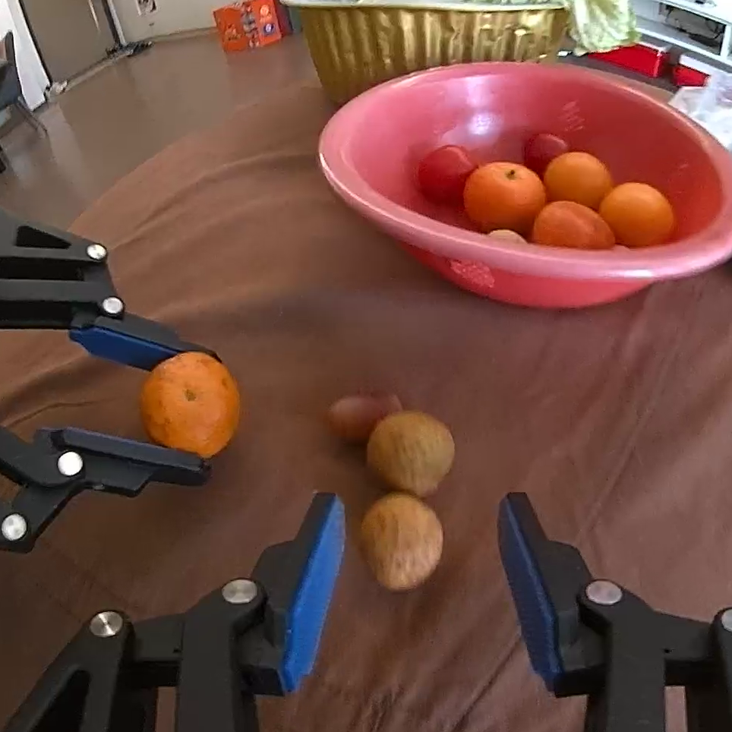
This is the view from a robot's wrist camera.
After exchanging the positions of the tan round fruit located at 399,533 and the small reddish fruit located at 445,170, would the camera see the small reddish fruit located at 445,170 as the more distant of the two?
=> no
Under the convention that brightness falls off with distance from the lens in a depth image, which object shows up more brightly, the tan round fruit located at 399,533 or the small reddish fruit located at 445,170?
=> the tan round fruit
